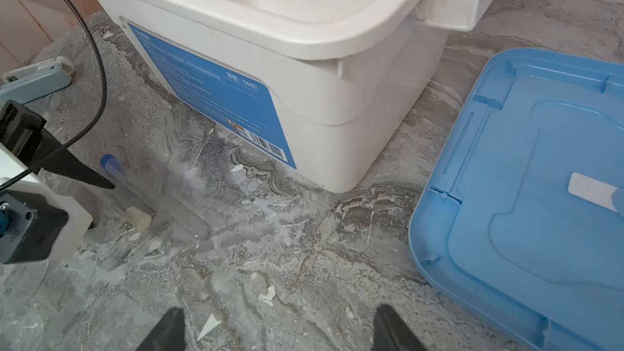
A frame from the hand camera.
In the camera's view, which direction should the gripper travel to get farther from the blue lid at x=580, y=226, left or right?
left
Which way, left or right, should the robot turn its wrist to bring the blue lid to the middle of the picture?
right
